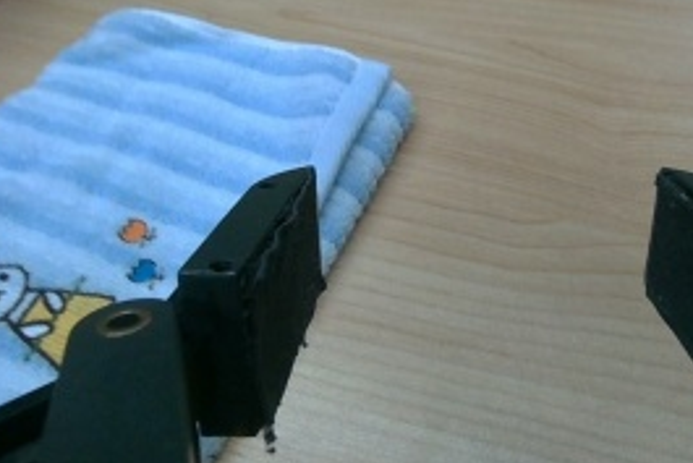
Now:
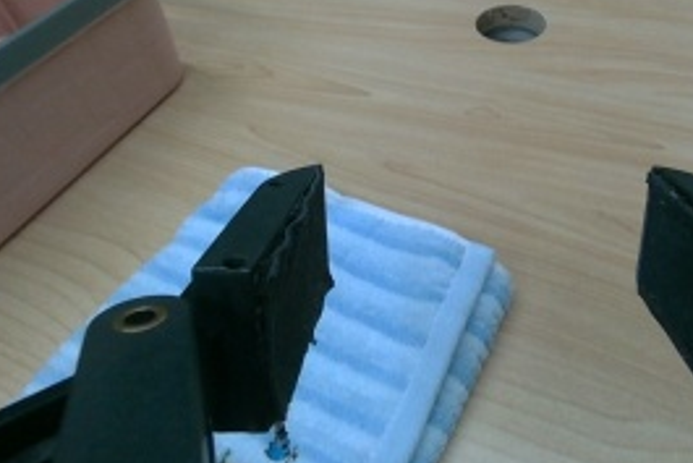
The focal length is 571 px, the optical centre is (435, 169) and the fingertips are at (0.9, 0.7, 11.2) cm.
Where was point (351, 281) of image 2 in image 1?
[233, 111]
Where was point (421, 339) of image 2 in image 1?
[308, 153]
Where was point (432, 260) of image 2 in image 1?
[320, 76]
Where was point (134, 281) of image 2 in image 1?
out of view
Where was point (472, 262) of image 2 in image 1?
[365, 77]
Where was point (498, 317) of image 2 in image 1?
[396, 134]
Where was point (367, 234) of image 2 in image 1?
[252, 64]
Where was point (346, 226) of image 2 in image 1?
[229, 58]
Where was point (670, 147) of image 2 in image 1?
out of view
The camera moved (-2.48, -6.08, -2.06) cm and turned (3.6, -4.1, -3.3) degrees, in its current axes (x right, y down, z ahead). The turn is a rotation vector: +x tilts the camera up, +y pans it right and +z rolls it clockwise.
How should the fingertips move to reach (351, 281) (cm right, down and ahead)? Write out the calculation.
In image 1: (233, 111)
Lens distortion: small
Corrected for the turn = (233, 111) rotated by (-3.6, 4.1, 3.3) degrees = (281, 138)
Parallax in y = 138 - 281 = -143 px
Pixels from centre = 138 - 169 = -31 px
Depth = (focal length * move down - pixels from centre * move ahead) / parallax = (571 * (-6.08) - (-31) * (-2.06)) / (-143) = (-3471.68 - 63.86) / (-143) = -3535.54 / (-143) = 24.7 cm
Right of the camera = (x - centre x) * depth / focal length = (351 - 435) * 24.7 / 571 = -3.6 cm
Down from the camera = (y - centre y) * depth / focal length = (281 - 169) * 24.7 / 571 = 4.8 cm
Offset = (right, down, depth) - fingertips = (-3.6, 4.8, 24.7) - (0.9, 0.7, 11.2) = (-4.5, 4.1, 13.5) cm
Would the fingertips close on that exact spot? no
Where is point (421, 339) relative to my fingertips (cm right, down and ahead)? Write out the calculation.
In image 1: (308, 153)
Lens distortion: small
Corrected for the turn = (308, 153) rotated by (-3.6, 4.1, 3.3) degrees = (350, 183)
Parallax in y = 183 - 339 = -156 px
Pixels from centre = 183 - 169 = 14 px
Depth = (focal length * move down - pixels from centre * move ahead) / parallax = (571 * (-6.08) - 14 * (-2.06)) / (-156) = (-3471.68 - (-28.84)) / (-156) = -3442.84 / (-156) = 22.1 cm
Right of the camera = (x - centre x) * depth / focal length = (421 - 435) * 22.1 / 571 = -0.5 cm
Down from the camera = (y - centre y) * depth / focal length = (339 - 169) * 22.1 / 571 = 6.6 cm
Offset = (right, down, depth) - fingertips = (-0.5, 6.6, 22.1) - (0.9, 0.7, 11.2) = (-1.4, 5.9, 10.9) cm
Would the fingertips close on that exact spot? no
